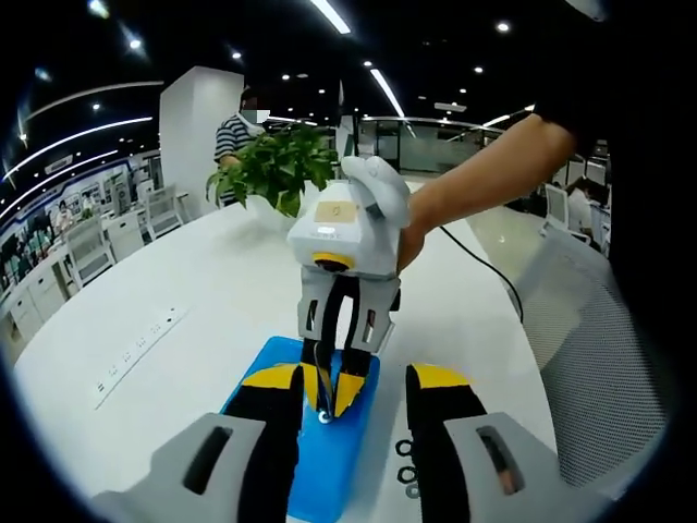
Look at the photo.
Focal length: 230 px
Work out how far the surface at column 363, row 284 is from the camera's viewpoint. Answer in centimetres.
18.5

Is it more than 30 cm from the camera to the surface at column 322, row 253?
no

Judge whether the surface at column 162, row 194 lies more than 90 cm away from the camera.
yes

Can you estimate how far the surface at column 347, row 231 is from the surface at column 236, row 238? Answer in centimetres.
64.6

